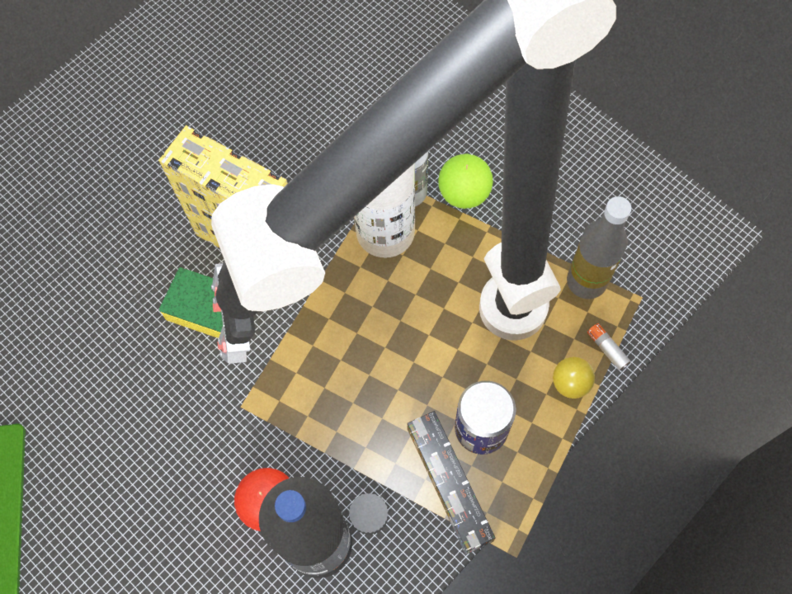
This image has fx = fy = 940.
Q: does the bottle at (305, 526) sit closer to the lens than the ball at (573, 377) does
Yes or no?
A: yes
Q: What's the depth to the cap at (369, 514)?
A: about 1.23 metres
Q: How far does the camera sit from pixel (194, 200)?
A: about 1.27 metres
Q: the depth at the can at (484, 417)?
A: about 1.19 metres
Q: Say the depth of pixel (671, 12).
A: about 2.51 metres
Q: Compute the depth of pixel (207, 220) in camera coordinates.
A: about 1.32 metres
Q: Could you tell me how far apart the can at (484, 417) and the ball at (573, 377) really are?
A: about 0.15 metres
